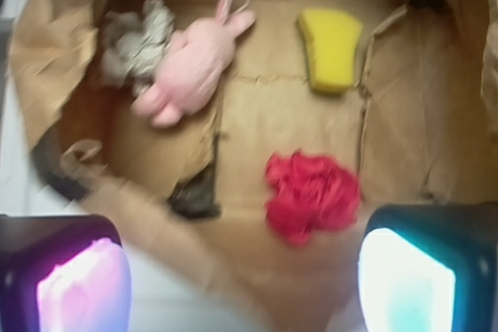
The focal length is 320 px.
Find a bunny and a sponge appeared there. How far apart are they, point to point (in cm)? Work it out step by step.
Bunny: at (194, 62), depth: about 19.7 cm
Sponge appeared there: at (331, 32), depth: about 21.4 cm
Difference across the image: about 9.4 cm
Depth difference = 21.4 - 19.7 = 1.7 cm
Distance = sqrt(difference across the image^2 + depth difference^2) = sqrt(9.4^2 + 1.7^2) = 9.6 cm
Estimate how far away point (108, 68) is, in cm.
19.5
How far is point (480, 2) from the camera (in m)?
0.176
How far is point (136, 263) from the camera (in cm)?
22.2
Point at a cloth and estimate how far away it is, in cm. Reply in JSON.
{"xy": [318, 191], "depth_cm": 19.0}
